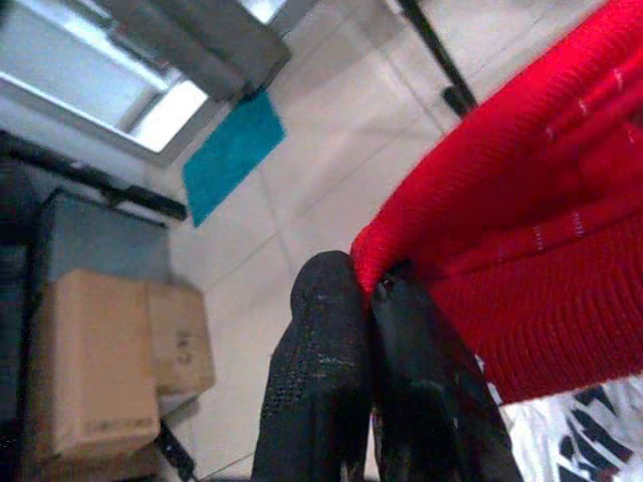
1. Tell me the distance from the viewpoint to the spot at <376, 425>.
6.6 centimetres, roughly.
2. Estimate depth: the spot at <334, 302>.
It's about 6.8 centimetres away.
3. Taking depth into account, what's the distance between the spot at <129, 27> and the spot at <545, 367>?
About 126.6 centimetres apart.
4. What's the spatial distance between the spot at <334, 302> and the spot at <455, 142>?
My estimate is 3.8 centimetres.
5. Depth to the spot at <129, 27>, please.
It's about 106.1 centimetres away.
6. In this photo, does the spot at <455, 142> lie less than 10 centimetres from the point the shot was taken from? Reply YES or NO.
YES.
